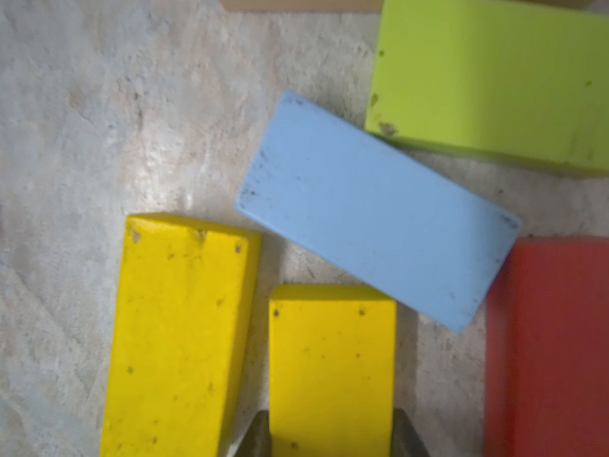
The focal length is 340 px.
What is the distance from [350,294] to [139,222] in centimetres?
5.3

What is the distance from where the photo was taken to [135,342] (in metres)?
0.086

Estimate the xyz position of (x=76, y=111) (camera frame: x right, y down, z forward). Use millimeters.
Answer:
(-62, -30, 98)

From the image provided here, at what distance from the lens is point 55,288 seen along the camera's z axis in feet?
0.338

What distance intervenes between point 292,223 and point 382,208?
0.067 ft

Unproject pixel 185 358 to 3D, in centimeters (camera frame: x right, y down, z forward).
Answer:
(-2.9, 2.9, 8.5)

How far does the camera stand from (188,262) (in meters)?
0.083

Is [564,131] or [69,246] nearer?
[564,131]

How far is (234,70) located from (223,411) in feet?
0.267

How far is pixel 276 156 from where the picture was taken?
0.252ft

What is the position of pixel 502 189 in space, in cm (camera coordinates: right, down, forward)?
(5.3, -1.0, 8.8)

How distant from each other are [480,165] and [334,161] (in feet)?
0.137

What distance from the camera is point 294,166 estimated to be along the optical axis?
0.252ft

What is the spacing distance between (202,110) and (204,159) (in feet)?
0.040

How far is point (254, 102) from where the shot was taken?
0.092 meters

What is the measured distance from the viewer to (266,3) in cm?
8.5

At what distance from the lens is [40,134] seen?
100mm

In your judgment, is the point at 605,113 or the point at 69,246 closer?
the point at 605,113

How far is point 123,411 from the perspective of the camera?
0.088m

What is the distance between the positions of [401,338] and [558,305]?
0.038 meters
